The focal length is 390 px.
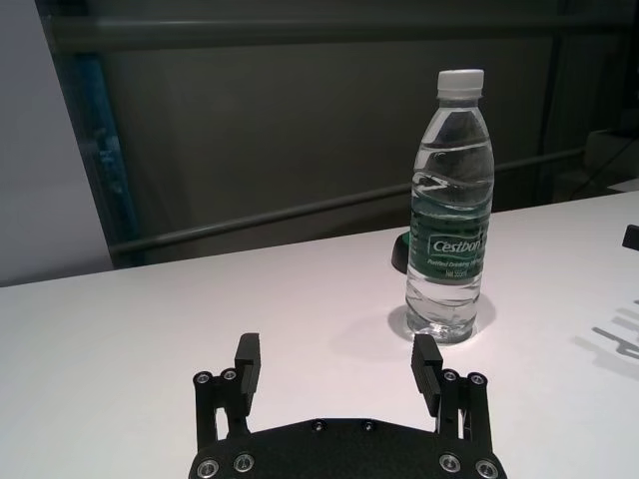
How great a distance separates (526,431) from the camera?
0.268 metres

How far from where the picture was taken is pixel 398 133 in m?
1.088

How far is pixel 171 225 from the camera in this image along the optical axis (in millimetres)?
965

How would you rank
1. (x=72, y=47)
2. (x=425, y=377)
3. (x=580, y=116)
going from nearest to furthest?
(x=425, y=377) → (x=72, y=47) → (x=580, y=116)

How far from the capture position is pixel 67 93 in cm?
50.9

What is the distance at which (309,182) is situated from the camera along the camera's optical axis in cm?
105.2

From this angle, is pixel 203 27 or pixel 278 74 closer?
pixel 203 27

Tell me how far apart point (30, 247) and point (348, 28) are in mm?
637

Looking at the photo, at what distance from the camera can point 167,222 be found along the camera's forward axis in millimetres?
960

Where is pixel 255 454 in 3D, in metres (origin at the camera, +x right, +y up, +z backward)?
(-0.016, -0.055, -0.102)

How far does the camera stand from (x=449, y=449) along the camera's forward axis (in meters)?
0.102

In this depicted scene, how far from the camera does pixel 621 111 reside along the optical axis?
1051 millimetres

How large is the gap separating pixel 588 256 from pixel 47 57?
69.4 cm

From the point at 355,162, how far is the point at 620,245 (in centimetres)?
68.0

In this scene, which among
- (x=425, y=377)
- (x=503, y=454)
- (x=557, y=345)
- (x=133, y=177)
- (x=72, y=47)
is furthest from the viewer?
(x=133, y=177)

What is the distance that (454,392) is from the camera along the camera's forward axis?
5.40 inches

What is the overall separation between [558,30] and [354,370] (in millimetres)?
1030

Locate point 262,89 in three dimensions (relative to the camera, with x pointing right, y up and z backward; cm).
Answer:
(-12.4, 36.2, -91.5)

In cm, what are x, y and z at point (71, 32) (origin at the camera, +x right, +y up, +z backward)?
(-34.7, 30.2, -55.4)

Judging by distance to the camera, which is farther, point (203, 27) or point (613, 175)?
point (613, 175)

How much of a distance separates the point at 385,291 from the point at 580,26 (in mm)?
965

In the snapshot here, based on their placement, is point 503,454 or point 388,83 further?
point 388,83

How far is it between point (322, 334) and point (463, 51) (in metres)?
0.991
